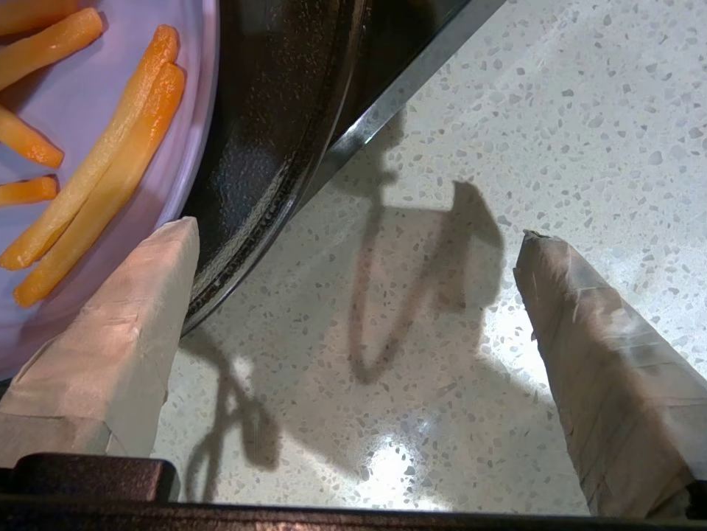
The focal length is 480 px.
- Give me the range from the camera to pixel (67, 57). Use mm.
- ~149 millimetres.
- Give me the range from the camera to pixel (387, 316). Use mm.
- ~191 millimetres.
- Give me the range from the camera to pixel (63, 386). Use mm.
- ~71 millimetres.
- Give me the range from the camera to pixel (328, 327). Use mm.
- ~194 millimetres.
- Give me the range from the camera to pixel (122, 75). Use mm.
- ~148 millimetres.
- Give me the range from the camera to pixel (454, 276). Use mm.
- ~186 millimetres.
